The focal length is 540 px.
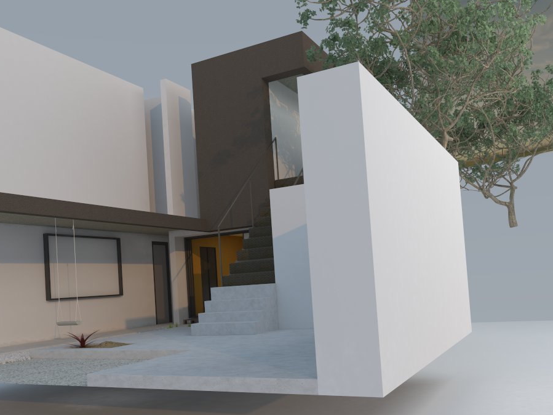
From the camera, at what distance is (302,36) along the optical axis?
11.3 metres

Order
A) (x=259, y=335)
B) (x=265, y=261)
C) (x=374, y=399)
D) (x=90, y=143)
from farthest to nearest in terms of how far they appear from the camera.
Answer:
(x=90, y=143) → (x=265, y=261) → (x=259, y=335) → (x=374, y=399)

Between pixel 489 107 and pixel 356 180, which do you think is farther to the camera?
pixel 489 107

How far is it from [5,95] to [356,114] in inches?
334

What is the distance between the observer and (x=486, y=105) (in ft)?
43.3

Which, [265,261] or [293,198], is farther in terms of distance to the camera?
[265,261]

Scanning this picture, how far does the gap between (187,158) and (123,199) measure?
6.34 ft

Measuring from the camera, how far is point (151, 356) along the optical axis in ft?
21.7

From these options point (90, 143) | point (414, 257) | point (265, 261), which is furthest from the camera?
point (90, 143)

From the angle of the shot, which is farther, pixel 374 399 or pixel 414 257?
pixel 374 399

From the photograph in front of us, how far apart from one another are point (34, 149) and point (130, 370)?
704cm

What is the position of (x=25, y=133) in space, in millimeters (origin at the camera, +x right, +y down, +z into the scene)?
(-4736, -1376, 10466)

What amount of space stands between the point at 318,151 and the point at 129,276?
9300 mm

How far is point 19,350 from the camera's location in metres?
8.50

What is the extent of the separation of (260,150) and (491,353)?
5957 mm

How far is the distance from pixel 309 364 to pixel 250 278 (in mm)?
4487

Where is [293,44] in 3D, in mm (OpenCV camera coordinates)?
(338, -3265, 11331)

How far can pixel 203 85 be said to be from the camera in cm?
1228

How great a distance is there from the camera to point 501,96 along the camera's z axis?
14.8m

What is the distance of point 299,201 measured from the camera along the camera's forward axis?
8554 millimetres

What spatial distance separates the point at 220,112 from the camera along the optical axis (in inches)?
473

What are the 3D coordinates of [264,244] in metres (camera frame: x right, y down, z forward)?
(-0.21, 0.68, 9.83)

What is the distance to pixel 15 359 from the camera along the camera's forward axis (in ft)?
24.0
